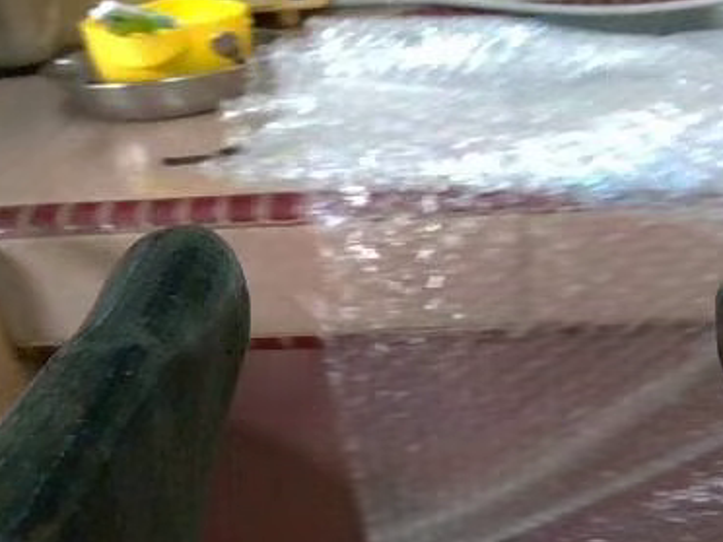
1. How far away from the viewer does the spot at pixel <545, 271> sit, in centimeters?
35.2
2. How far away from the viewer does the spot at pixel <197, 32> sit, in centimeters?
49.6
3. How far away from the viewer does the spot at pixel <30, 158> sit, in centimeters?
47.7
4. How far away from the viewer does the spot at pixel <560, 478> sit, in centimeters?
42.2
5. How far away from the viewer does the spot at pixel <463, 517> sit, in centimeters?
44.0
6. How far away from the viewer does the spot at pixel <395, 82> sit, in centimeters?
41.1
